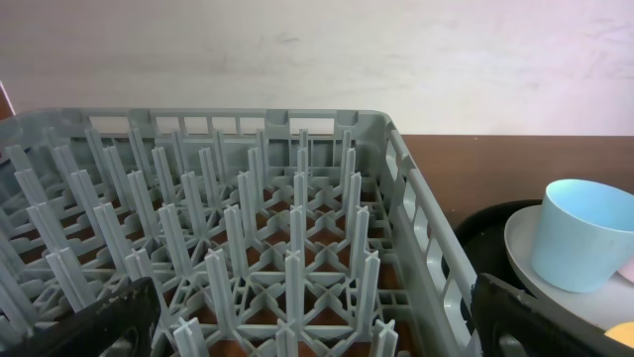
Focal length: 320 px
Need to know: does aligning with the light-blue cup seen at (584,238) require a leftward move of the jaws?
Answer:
no
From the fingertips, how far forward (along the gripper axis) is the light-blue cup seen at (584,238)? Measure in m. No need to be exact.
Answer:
around 0.15 m
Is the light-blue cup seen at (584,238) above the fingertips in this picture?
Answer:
yes
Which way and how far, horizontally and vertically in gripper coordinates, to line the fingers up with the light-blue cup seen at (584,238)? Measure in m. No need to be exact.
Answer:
right by 0.23 m, down by 0.09 m
